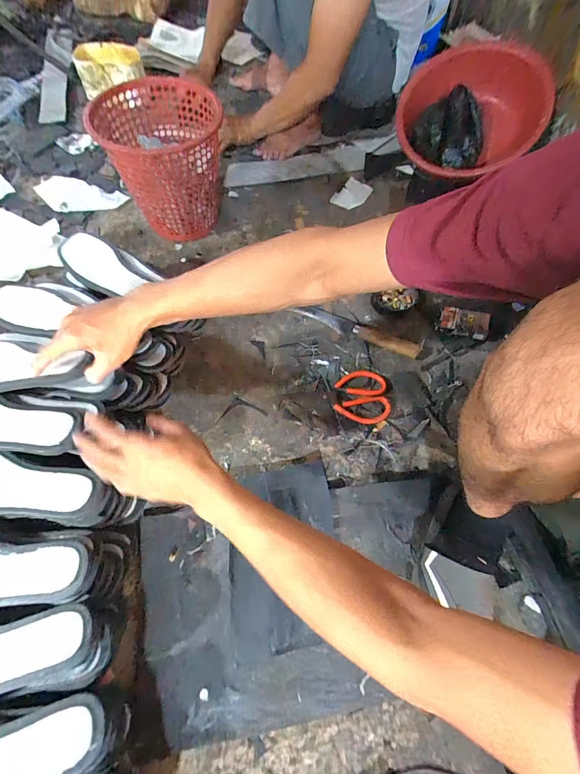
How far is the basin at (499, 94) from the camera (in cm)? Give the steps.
Edges: (396, 109), (553, 109)
True size ≈ 40.9 cm
Size in pixels = 553 - 396 = 157 px
Focal length ≈ 340 px
Distance from the camera = focal length * true size / size in pixels = 340 * 40.9 / 157 = 88.6 cm
